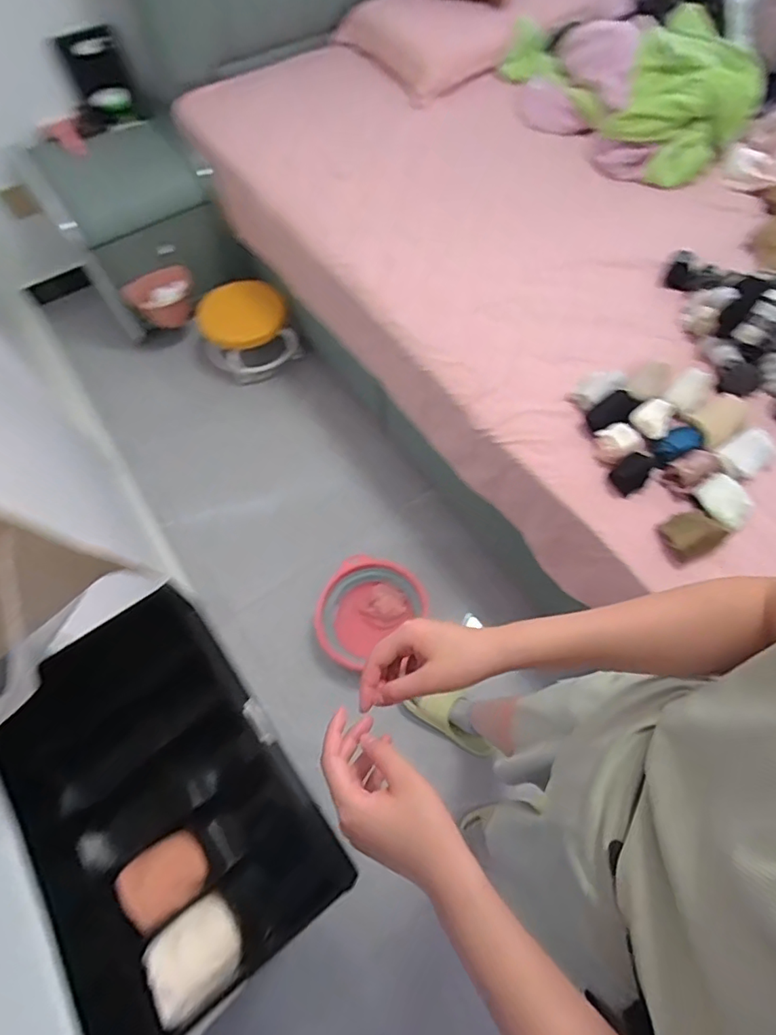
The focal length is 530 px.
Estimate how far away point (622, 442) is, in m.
0.925
